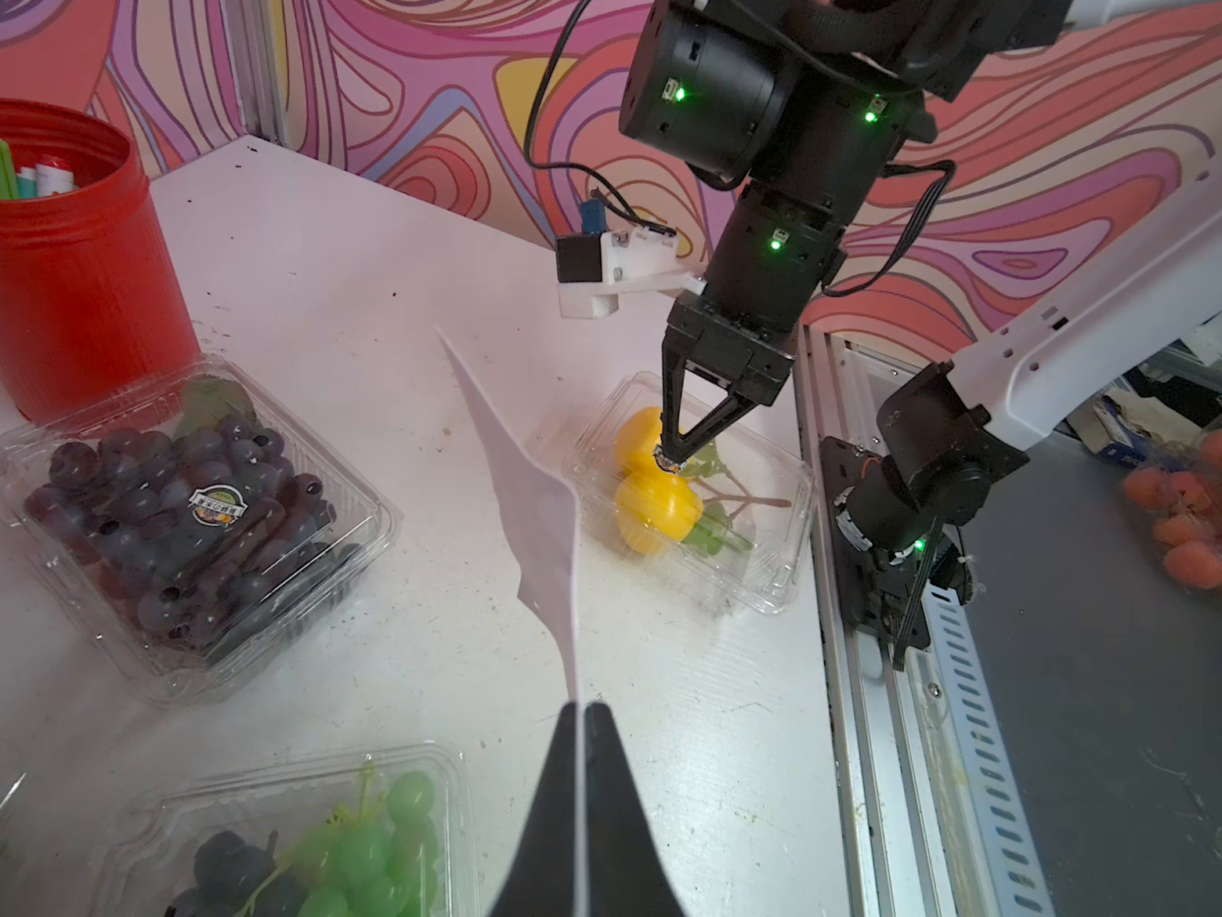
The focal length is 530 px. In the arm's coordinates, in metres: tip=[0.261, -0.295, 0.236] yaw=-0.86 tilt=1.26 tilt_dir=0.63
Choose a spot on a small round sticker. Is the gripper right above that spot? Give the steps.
Small round sticker: at (667, 463)
Spot straight below the gripper: (462, 895)
Offset right in the picture ~ 0.102 m
Offset up in the picture ~ 0.218 m
Picture right, in the arm's axes = (cos(yaw), sin(yaw)) = (cos(-0.86), sin(-0.86)) = (0.652, -0.758)
Picture up, in the arm's axes = (-sin(yaw), cos(yaw)) = (0.758, 0.652)
Move = offset right * picture right + offset up * picture up = 0.102 * (0.652, -0.758) + 0.218 * (0.758, 0.652) = (0.232, 0.065) m
Goal = tip + move = (0.261, -0.295) + (0.232, 0.065) = (0.493, -0.230) m
Distance to move = sqrt(0.232**2 + 0.065**2) = 0.241 m
Lined up (within 0.02 m)? 0.241 >= 0.02, so no
